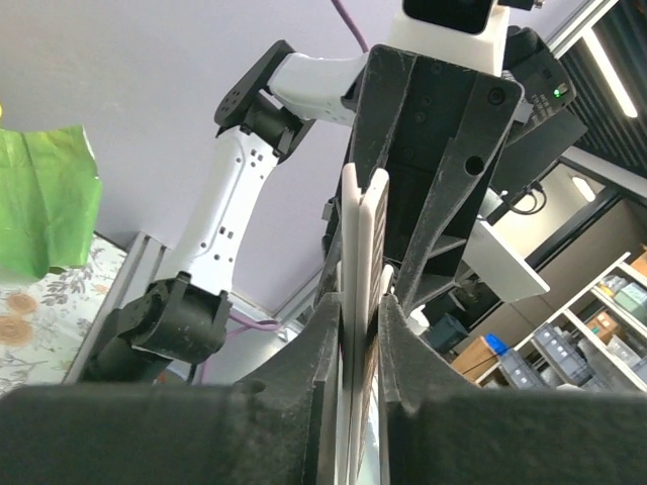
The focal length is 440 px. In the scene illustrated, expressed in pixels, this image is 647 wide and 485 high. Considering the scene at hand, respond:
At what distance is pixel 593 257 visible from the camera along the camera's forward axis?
12.847ft

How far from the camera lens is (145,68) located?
0.645 m

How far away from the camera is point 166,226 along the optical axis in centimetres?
76.0

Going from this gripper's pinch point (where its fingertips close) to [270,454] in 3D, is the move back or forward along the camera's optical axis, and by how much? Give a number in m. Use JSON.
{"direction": "back", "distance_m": 0.103}

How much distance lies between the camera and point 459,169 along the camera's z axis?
0.602 feet

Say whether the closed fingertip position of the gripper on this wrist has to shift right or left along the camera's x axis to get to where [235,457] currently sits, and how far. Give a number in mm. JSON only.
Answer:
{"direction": "left", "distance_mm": 20}

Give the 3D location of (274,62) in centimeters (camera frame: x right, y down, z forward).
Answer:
(-5.5, -20.7, 50.7)

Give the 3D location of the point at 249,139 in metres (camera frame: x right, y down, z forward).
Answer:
(-0.083, -0.116, 0.505)

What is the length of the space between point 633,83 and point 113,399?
406.1 centimetres

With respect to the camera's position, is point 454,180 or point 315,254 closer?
point 454,180

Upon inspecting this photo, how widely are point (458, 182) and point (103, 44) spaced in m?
0.620

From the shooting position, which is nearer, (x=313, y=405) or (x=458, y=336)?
(x=313, y=405)

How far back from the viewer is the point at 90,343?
51.3cm

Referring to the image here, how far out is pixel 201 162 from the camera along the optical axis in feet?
2.362

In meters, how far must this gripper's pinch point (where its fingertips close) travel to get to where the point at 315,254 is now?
0.681

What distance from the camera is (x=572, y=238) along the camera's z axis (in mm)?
3946

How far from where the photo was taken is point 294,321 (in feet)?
2.914

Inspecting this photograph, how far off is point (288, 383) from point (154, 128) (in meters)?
0.686

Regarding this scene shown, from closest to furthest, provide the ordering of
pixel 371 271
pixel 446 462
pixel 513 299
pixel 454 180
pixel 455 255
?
pixel 446 462
pixel 371 271
pixel 454 180
pixel 455 255
pixel 513 299

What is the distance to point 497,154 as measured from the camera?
0.192m

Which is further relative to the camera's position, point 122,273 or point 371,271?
point 122,273

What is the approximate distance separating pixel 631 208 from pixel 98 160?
4.583 metres

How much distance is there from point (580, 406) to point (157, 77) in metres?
0.719

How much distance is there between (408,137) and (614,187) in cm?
471.0

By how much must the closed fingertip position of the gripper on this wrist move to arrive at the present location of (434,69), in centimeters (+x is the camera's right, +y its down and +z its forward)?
(3.7, -9.9, 4.5)

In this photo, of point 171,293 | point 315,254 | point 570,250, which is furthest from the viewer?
point 570,250

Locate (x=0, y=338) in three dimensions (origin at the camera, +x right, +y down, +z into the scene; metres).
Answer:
(-0.306, 0.092, 0.443)
